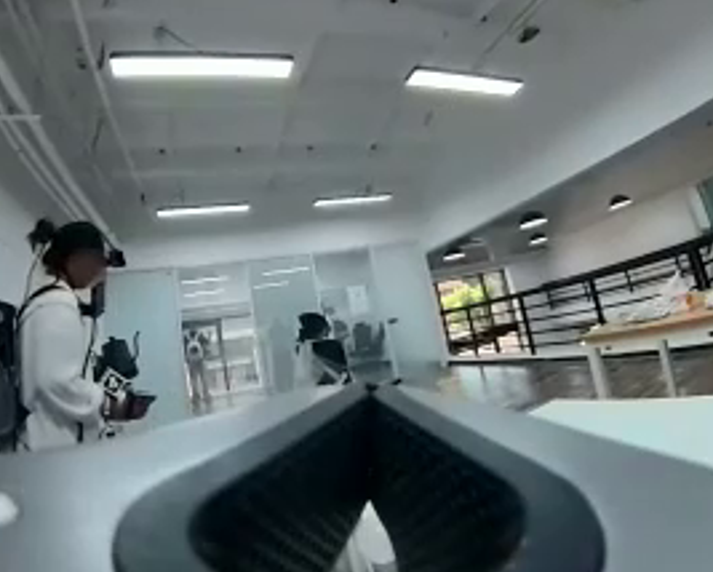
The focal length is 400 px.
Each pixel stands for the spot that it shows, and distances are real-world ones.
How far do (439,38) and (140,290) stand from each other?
16.878ft

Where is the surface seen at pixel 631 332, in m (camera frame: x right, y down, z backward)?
(1.272, 0.270, -1.677)

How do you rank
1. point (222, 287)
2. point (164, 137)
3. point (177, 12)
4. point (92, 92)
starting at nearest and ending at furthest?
point (177, 12), point (92, 92), point (164, 137), point (222, 287)

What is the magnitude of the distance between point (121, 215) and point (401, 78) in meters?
4.515

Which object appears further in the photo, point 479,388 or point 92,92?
point 479,388

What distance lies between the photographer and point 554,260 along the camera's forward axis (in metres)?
5.623

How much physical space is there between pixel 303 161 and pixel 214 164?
1318 millimetres

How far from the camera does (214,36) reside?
9.580 feet

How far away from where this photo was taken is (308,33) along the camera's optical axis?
312.9 cm

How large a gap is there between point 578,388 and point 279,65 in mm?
3819

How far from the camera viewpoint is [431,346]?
5.991 m

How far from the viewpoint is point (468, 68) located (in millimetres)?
3974

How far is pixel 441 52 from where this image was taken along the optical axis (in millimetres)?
3657

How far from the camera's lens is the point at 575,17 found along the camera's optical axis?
120.96 inches

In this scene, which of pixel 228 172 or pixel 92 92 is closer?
pixel 92 92

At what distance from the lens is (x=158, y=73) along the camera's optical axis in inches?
85.99

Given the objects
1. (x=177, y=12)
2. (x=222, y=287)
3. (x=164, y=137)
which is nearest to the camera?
(x=177, y=12)

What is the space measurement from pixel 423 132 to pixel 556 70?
2.190 meters

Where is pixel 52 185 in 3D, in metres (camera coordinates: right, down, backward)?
(-2.925, -0.815, -3.255)

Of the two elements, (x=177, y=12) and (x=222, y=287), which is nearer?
(x=177, y=12)

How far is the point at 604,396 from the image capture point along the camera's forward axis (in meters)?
1.820

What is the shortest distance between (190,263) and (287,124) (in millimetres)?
2474

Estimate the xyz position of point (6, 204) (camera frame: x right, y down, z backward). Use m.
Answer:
(-3.249, -0.579, -3.025)
